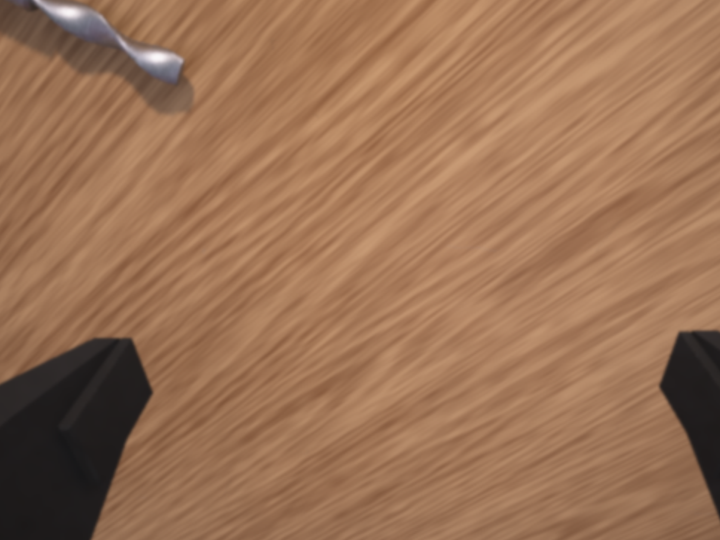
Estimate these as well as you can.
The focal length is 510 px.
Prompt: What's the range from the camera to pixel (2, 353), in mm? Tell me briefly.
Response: The depth of pixel (2, 353) is 263 mm.

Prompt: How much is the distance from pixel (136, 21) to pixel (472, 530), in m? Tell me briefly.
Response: The distance of pixel (136, 21) from pixel (472, 530) is about 0.326 m.

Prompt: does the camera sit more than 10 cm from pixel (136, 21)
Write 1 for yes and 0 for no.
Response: 1

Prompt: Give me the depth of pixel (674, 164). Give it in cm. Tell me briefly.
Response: The camera is separated from pixel (674, 164) by 19.8 cm.

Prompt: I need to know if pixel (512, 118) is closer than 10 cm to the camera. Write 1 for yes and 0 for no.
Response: 0

